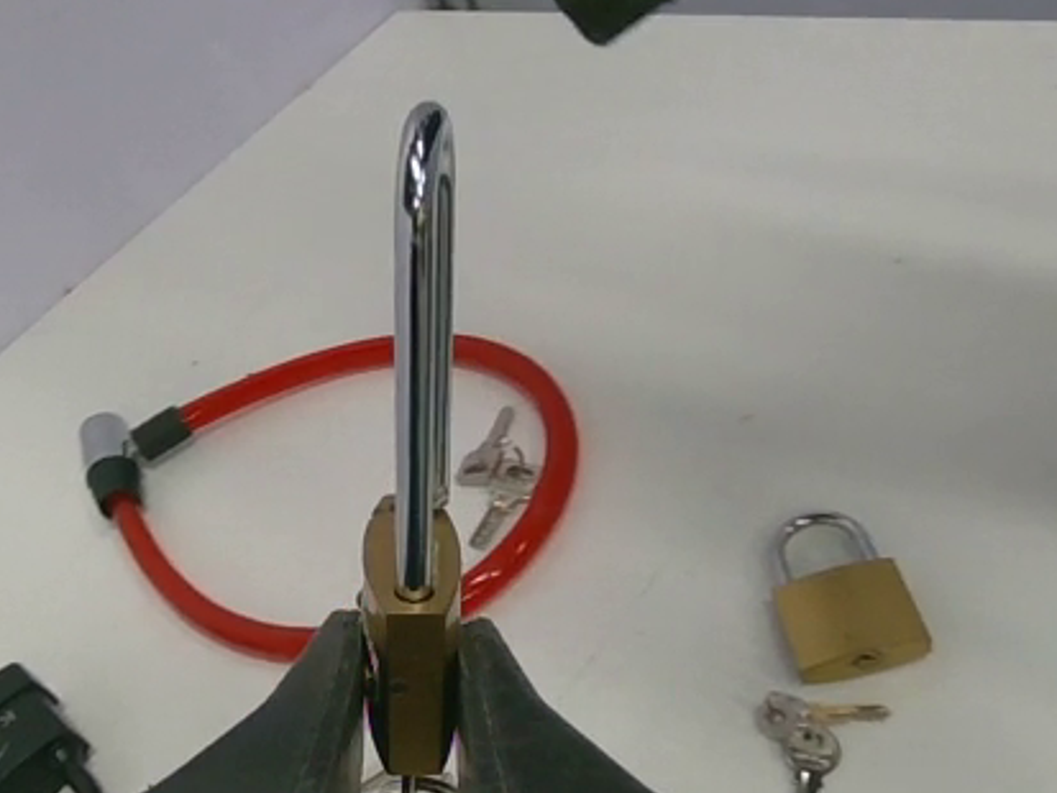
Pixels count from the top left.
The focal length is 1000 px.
Query: How much is the width of the brass padlock at pixel (853, 625)? (Unit: cm) Answer in JSON.
Result: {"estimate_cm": 3.5}
Query: Say the depth of the brass padlock at pixel (853, 625). (Unit: cm) Answer in JSON.
Result: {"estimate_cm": 28.3}
Query: Tell me how far into the scene the key at pixel (477, 466) sits, measured from the camera. (Unit: cm) Answer in JSON.
Result: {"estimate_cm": 39.1}
Query: What's the z-distance of the black padlock at pixel (1, 755) from the camera? (Unit: cm) Answer in JSON.
Result: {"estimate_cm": 35.5}
